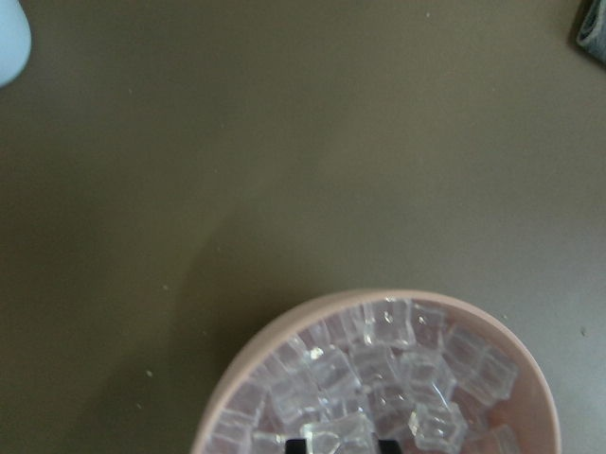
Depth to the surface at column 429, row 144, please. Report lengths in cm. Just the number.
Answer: 30.5
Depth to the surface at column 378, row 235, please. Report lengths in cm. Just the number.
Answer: 30.3
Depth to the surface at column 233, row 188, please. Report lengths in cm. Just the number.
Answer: 27.4
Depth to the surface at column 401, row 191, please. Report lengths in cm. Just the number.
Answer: 30.3
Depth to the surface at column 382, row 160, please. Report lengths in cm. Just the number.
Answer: 29.7
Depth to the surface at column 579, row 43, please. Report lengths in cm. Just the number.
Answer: 32.9
